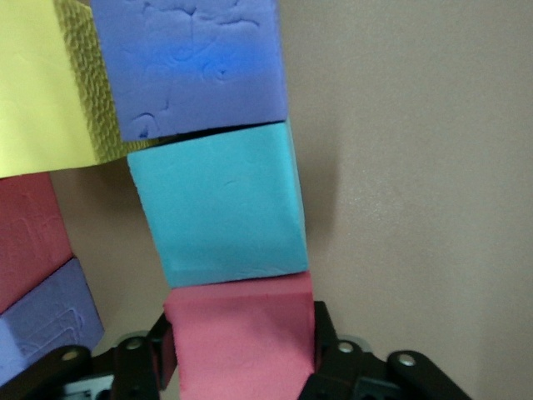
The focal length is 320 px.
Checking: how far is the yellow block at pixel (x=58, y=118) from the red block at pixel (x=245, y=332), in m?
0.108 m.
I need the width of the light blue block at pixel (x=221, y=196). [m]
0.060 m.
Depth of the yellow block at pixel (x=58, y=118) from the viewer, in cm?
11.9 cm.
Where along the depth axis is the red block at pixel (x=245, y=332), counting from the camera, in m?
0.127 m.
